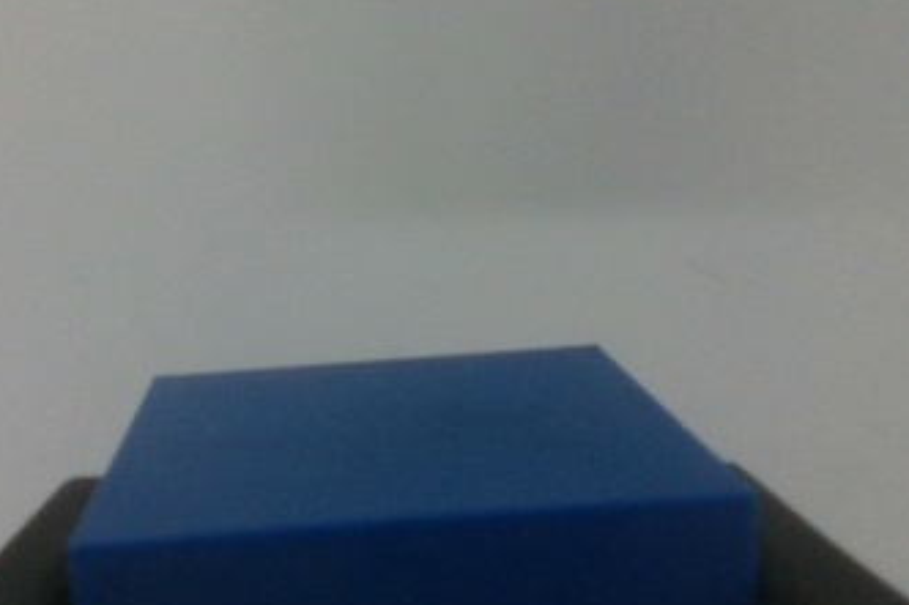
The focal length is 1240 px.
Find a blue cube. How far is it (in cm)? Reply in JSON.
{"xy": [414, 551], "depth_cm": 10.5}
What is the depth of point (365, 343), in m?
0.212
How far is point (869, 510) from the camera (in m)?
0.220
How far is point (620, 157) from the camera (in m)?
0.215
